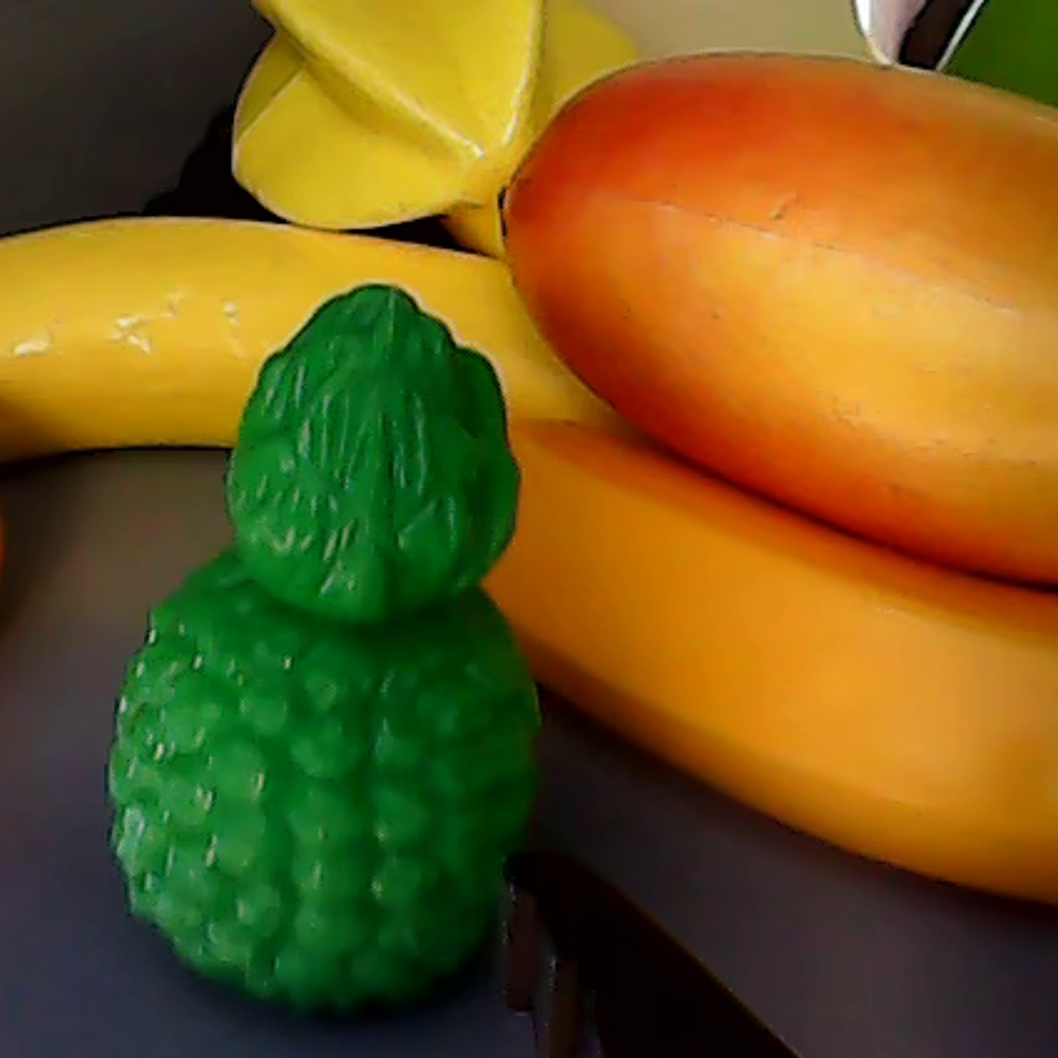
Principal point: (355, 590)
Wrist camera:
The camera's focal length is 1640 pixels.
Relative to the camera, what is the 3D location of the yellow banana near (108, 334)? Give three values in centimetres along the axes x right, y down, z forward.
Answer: [-4.0, -4.1, 26.2]
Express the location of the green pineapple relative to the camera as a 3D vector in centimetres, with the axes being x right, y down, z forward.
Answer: [-0.3, 1.5, 14.5]
